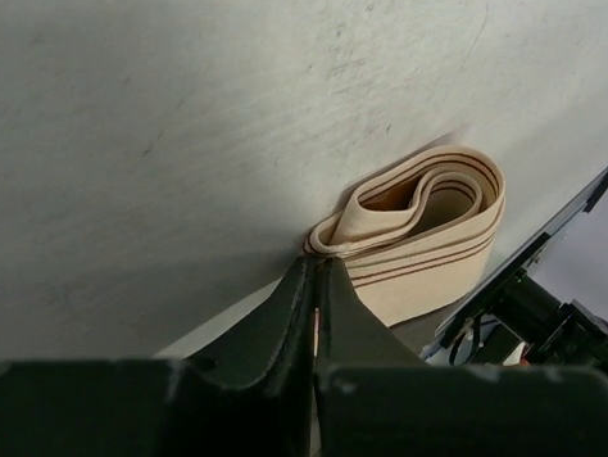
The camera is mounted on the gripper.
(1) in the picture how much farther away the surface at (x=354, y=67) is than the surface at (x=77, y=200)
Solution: 0.027 m
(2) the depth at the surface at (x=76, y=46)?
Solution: 0.066 m
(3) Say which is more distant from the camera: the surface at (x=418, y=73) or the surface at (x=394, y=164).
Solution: the surface at (x=394, y=164)
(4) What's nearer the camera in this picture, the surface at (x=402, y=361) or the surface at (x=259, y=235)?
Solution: the surface at (x=402, y=361)
